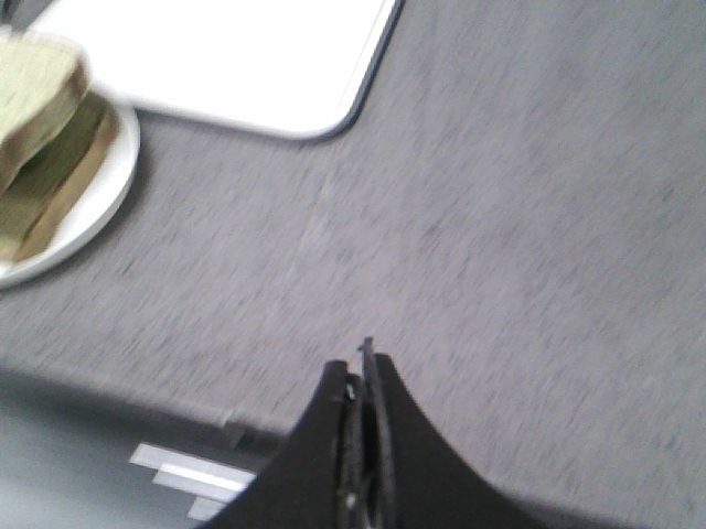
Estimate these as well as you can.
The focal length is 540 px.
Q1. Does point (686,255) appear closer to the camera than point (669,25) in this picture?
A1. Yes

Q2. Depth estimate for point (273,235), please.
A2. Roughly 360 mm

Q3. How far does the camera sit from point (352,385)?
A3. Roughly 102 mm

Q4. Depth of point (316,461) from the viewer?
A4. Roughly 76 mm

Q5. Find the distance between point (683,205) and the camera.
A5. Roughly 372 mm

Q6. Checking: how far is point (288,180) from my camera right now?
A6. Roughly 386 mm

